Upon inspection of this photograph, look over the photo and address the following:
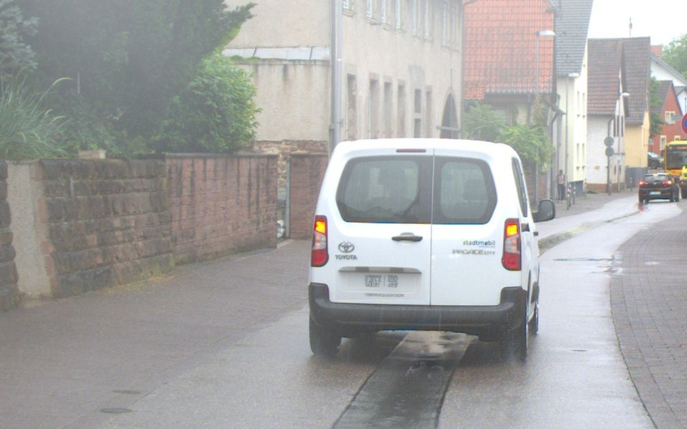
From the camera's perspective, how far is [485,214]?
16051 mm

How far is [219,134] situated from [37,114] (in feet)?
28.0

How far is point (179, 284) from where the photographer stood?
2430cm

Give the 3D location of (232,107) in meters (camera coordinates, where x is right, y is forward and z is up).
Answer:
(-1.64, 30.67, 1.57)

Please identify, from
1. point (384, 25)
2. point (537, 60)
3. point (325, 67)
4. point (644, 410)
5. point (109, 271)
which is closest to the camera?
point (644, 410)

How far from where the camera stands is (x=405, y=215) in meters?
16.2

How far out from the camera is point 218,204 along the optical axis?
29.3 metres

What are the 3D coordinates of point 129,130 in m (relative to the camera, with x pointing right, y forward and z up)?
(-2.62, 25.45, 1.02)

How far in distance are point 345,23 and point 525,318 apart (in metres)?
30.1

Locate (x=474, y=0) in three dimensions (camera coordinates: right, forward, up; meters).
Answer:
(4.09, 64.77, 6.66)

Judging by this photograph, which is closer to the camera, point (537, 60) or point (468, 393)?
point (468, 393)

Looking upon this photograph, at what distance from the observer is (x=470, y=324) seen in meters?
16.0

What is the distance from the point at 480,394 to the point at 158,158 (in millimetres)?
12737

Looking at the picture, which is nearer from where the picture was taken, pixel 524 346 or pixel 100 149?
pixel 524 346

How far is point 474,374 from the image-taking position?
52.4 ft

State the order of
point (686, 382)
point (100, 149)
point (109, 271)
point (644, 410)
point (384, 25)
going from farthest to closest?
point (384, 25), point (100, 149), point (109, 271), point (686, 382), point (644, 410)

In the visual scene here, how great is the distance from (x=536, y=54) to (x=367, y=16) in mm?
30027

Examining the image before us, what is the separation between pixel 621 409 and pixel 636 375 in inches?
89.0

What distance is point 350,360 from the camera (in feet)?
54.7

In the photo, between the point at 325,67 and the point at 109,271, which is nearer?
the point at 109,271

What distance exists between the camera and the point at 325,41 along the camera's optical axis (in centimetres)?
4569

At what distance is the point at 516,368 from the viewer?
1630cm

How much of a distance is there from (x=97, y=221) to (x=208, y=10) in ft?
12.9
